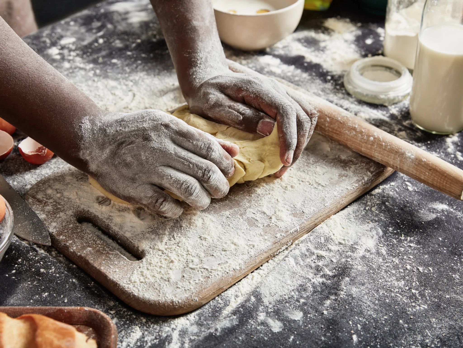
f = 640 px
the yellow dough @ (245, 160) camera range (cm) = 72
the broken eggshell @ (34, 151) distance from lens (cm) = 80
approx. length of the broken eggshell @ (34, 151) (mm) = 42
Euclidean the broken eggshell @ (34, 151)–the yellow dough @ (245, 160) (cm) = 27
